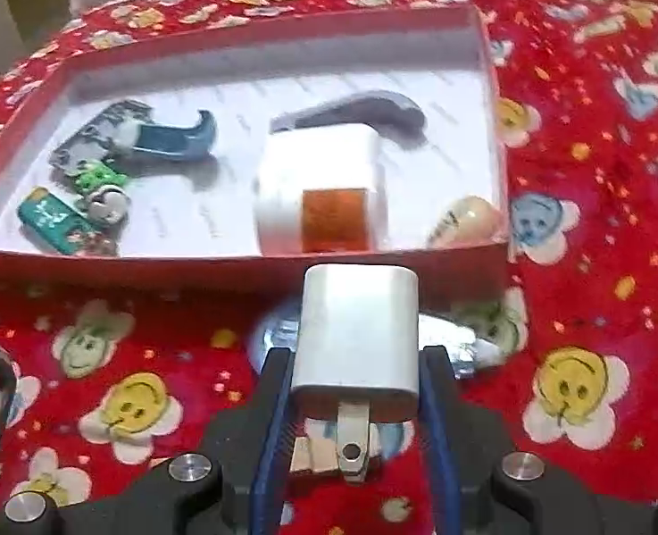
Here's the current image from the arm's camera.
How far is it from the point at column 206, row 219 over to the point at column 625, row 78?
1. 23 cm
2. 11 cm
1
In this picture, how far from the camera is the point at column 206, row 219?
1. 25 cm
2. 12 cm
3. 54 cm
1
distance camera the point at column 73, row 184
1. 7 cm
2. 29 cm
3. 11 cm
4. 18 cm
2
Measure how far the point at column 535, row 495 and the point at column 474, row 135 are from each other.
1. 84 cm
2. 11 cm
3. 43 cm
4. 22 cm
4
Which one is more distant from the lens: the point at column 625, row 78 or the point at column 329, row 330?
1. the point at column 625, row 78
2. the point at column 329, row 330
1
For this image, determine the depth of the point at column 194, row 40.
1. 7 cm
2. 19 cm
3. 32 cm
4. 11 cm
3
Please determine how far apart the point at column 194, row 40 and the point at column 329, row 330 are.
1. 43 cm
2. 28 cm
2
